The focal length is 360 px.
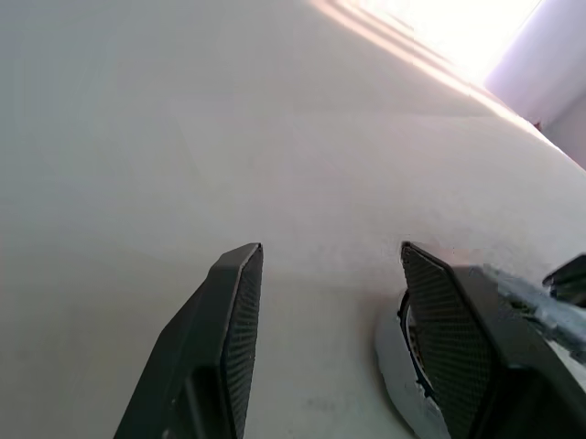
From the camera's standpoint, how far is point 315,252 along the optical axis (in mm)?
216

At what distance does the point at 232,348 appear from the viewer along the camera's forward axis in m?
0.06

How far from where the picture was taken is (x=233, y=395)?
66 millimetres

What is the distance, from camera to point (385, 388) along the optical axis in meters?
0.16

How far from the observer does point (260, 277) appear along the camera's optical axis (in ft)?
0.33

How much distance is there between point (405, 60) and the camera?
0.61 meters

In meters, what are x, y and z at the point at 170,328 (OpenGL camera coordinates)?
(-0.023, -0.019, -0.066)

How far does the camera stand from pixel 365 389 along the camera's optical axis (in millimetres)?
155

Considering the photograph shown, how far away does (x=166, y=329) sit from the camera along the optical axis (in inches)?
2.58

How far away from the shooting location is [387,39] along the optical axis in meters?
0.66
